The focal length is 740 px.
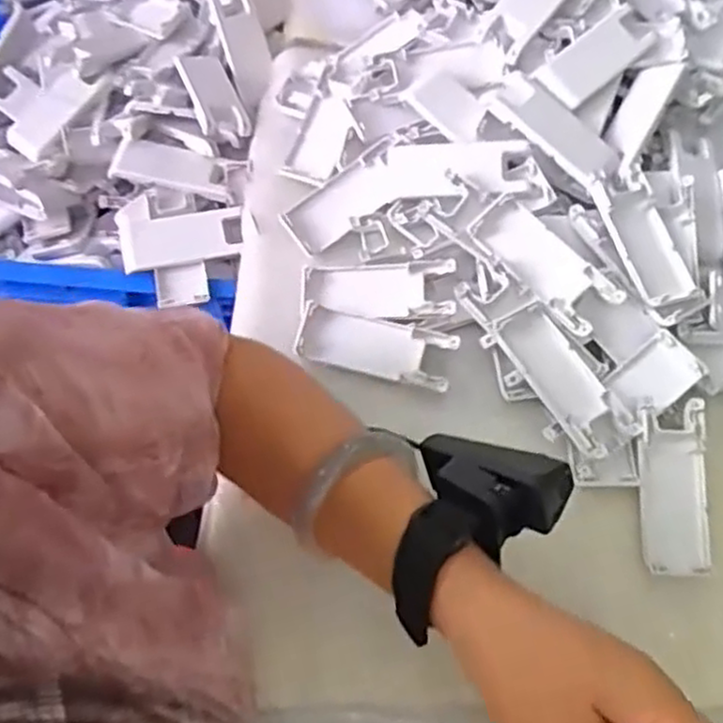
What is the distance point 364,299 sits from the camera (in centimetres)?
52.4

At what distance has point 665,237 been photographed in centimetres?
49.7

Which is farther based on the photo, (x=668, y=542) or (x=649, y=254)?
(x=649, y=254)

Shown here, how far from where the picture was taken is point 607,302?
1.575ft

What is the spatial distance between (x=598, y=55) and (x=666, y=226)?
5.55 inches

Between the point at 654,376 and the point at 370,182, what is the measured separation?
236 mm

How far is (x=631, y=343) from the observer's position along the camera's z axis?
0.483 m

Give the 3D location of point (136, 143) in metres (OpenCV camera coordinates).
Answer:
(-0.185, -0.179, 0.610)

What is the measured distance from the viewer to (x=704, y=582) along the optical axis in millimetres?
421

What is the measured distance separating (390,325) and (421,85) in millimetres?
183

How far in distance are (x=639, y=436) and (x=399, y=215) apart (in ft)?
0.716

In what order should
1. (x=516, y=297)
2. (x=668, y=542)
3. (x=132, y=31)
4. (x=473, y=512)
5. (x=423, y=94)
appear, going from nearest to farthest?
(x=473, y=512) < (x=668, y=542) < (x=516, y=297) < (x=423, y=94) < (x=132, y=31)

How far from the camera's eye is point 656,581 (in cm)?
41.9

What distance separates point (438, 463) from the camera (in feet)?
1.143

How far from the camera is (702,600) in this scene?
1.365 feet

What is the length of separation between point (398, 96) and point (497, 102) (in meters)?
0.075

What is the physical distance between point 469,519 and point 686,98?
38.7 cm

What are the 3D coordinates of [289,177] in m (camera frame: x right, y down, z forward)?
(-0.054, -0.138, 0.556)

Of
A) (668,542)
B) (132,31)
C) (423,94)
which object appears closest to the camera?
(668,542)

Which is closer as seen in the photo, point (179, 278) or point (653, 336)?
point (653, 336)

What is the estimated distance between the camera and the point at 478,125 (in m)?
0.528

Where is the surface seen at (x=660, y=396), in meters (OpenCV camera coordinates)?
(0.187, 0.022, 0.458)

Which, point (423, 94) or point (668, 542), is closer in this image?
point (668, 542)
